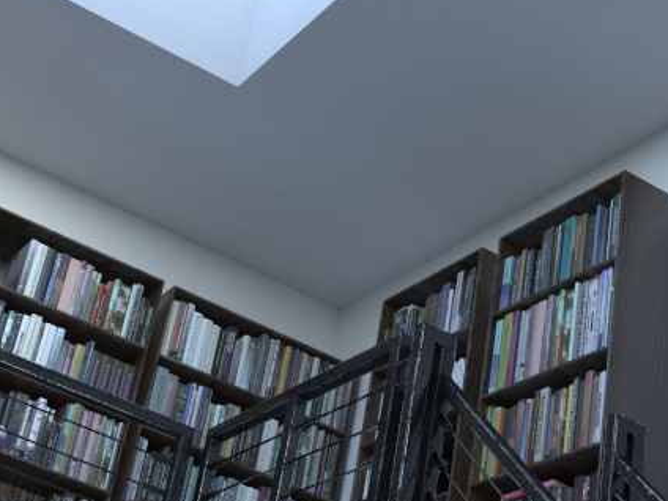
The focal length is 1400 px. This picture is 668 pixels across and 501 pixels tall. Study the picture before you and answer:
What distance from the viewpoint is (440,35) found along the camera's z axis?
14.3 feet

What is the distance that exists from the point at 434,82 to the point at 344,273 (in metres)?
1.34

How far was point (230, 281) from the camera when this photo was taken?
5741 millimetres

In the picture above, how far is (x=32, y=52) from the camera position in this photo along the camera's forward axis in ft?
15.6

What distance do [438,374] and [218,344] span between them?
1.98 meters

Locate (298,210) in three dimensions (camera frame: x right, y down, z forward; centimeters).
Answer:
(-14, -15, 536)

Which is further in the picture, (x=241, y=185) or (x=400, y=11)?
(x=241, y=185)

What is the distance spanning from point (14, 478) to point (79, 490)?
9.3 inches

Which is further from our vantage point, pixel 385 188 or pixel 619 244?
pixel 385 188

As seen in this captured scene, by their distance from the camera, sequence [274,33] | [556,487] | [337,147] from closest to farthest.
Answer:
[556,487] → [274,33] → [337,147]

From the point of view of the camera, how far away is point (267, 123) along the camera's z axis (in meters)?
4.90

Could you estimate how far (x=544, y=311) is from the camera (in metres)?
4.24

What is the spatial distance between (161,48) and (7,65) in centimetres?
61

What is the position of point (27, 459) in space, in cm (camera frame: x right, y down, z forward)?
(-104, 71, 467)

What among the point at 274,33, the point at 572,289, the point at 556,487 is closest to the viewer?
the point at 556,487

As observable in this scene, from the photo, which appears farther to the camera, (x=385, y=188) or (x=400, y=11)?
(x=385, y=188)

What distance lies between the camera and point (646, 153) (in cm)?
463

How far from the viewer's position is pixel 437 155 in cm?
491

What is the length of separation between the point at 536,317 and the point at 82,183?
2024mm

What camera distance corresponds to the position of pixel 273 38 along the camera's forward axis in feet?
15.2

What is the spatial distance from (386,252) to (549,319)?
1.42m

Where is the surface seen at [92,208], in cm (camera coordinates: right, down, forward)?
(-96, -17, 548)

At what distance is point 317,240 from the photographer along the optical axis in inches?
218
